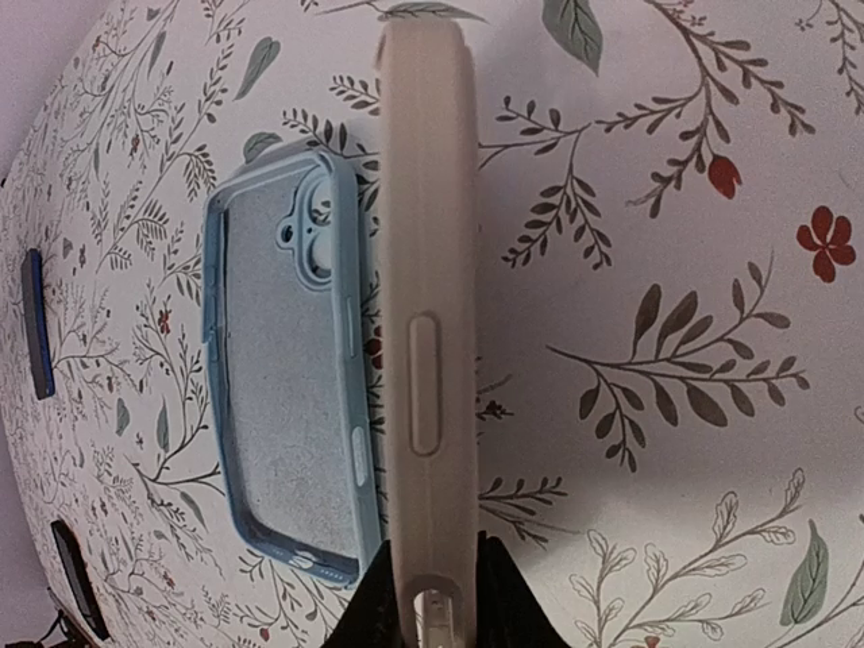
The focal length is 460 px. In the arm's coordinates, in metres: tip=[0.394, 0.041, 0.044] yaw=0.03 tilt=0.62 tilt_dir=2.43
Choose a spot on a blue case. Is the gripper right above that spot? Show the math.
Blue case: pixel (284, 338)
Going straight down, the gripper lands at: (499, 497)
Offset right in the picture ~ -0.078 m
Offset up in the picture ~ 0.046 m
Picture right, in the arm's axes = (cos(yaw), sin(yaw)) = (cos(0.03), sin(0.03)) = (1.000, 0.030)
Picture up, in the arm's axes = (-sin(yaw), cos(yaw)) = (-0.030, 1.000)
Move = offset right * picture right + offset up * picture up = -0.078 * (1.000, 0.030) + 0.046 * (-0.030, 1.000) = (-0.079, 0.044) m
New position = tip + move = (0.394, 0.041) + (-0.079, 0.044) = (0.315, 0.085) m
Length of the move = sqrt((-0.079)**2 + 0.044**2) = 0.090 m
Lined up (within 0.02 m)? 0.090 >= 0.02, so no
